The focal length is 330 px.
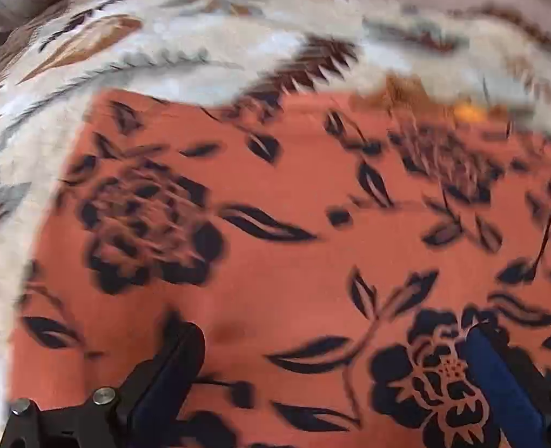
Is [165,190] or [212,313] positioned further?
[165,190]

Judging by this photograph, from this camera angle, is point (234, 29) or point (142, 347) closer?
point (142, 347)

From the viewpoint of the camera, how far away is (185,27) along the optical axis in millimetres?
321

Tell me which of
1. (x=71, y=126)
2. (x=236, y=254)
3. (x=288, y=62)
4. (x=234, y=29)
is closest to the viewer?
(x=236, y=254)

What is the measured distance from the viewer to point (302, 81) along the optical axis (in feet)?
0.869

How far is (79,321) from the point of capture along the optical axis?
0.114 metres

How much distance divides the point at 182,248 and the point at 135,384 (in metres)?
0.072

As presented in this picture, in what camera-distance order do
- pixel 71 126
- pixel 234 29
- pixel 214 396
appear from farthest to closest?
pixel 234 29 > pixel 71 126 > pixel 214 396

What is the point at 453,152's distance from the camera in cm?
18.7

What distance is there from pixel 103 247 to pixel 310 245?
0.310 ft

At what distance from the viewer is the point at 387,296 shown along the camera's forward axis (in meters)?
0.129

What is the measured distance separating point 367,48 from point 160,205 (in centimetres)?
27.3

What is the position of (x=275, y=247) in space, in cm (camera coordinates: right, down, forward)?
(0.0, 1.0, 14.4)

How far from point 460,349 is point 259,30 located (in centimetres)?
34.2

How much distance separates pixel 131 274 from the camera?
13.1 centimetres

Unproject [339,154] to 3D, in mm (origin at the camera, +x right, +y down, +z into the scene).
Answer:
(35, -39, 181)

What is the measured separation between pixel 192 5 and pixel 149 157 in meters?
0.324

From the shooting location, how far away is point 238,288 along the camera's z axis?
0.132m

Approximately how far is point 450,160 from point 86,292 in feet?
0.682

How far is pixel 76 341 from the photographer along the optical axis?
0.108 m

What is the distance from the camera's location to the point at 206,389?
0.354 ft

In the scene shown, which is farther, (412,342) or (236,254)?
(236,254)

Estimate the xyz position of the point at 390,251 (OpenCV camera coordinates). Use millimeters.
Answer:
(51, 12, 142)
